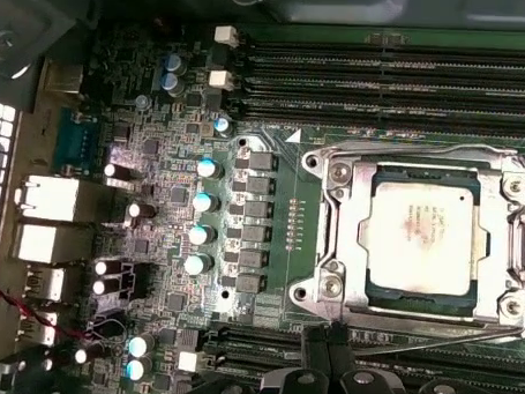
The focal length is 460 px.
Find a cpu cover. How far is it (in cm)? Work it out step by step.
Pixel: (346, 240)
Endpoints: (417, 316), (431, 148)
Span in pixels = √((431 − 417)² + (316 − 148)²) = 169 px
Real span ≈ 6.8 cm
Distance = focal length × real span ÷ span in pixels = 460 × 6.8 ÷ 169 = 18.5 cm
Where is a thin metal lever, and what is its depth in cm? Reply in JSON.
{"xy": [460, 339], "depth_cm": 17.8}
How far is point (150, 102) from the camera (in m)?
0.213
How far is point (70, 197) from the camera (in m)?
0.181
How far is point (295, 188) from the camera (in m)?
0.198
